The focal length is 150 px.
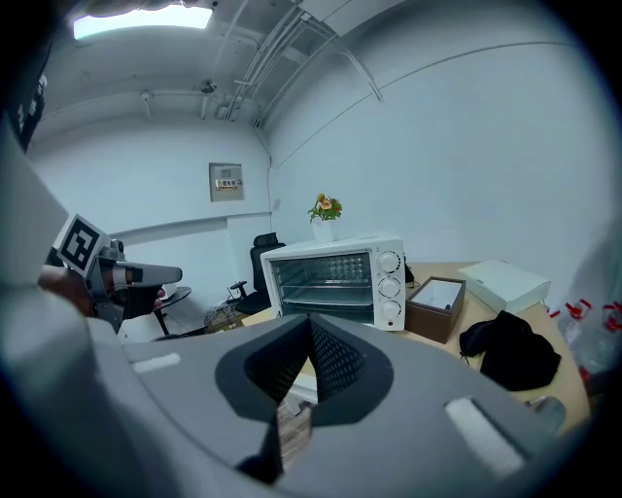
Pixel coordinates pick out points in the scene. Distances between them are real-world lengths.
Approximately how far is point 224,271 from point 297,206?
51.03 inches

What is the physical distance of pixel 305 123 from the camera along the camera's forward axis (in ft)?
4.651

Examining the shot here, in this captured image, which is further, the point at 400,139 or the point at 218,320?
the point at 218,320

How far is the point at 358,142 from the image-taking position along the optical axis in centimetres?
105.4

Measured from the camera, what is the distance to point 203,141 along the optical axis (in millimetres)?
1475

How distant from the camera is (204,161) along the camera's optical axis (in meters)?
1.522

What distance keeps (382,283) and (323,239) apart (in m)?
0.218

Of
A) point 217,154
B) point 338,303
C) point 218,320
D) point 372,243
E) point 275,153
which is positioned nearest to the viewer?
point 372,243

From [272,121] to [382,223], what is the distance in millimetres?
2234

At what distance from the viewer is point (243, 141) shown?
5.998 ft

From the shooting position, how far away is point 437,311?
264 millimetres

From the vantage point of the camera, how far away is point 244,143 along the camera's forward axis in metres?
1.840

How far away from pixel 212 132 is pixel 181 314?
97.31 inches

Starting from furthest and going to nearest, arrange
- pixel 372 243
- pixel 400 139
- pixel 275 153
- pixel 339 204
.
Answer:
pixel 275 153 > pixel 400 139 > pixel 339 204 > pixel 372 243

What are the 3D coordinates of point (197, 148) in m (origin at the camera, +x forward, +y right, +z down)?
(1.441, -1.499, -1.266)

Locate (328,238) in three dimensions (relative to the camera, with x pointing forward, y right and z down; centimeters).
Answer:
(45.2, 5.4, -1.7)

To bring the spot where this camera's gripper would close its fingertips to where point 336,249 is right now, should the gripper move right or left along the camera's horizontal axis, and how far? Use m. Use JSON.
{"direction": "right", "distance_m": 0.070}

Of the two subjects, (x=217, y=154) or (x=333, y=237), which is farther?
(x=217, y=154)

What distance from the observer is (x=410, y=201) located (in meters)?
0.878

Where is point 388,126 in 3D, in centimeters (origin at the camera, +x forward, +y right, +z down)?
(84.0, 56.6, -86.7)

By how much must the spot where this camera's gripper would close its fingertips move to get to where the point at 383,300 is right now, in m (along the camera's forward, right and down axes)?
(0.226, 0.186, 0.086)

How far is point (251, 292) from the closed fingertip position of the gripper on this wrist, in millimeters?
2117

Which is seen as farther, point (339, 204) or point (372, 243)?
point (339, 204)

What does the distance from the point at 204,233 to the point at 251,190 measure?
870 millimetres

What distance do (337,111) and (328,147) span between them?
369mm

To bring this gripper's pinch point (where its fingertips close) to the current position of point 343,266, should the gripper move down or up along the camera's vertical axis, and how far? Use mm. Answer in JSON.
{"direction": "down", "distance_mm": 42}

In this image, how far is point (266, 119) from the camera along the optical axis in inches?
72.90
